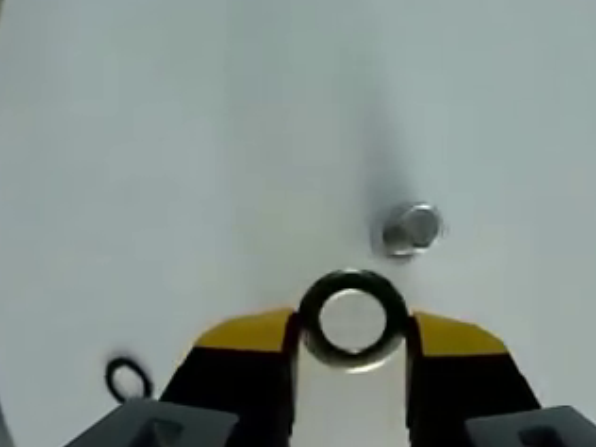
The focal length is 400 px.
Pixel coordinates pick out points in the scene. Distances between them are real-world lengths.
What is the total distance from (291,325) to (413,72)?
6.86 inches

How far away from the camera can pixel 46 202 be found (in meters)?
0.233

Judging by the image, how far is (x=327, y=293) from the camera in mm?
125

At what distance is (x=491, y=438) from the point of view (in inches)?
2.31

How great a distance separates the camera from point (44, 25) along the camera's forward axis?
0.808 ft

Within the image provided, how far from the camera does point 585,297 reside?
195mm

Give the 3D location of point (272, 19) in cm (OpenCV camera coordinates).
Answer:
(-1.8, -12.5, 22.6)

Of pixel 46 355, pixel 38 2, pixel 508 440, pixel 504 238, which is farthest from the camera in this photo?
pixel 38 2

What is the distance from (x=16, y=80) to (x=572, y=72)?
0.409 meters

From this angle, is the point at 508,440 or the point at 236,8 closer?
the point at 508,440

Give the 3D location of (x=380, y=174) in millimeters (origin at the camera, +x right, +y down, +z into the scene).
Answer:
(44, -26, 213)

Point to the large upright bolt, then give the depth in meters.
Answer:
(412, 229), 0.145 meters

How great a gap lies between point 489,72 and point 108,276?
26.3 centimetres

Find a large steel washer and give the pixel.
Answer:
(306, 321)

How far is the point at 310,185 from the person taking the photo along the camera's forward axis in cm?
21.6

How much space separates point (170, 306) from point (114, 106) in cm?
12.9

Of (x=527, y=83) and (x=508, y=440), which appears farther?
(x=527, y=83)

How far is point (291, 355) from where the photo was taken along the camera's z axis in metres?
0.092

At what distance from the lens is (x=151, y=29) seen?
0.234 m
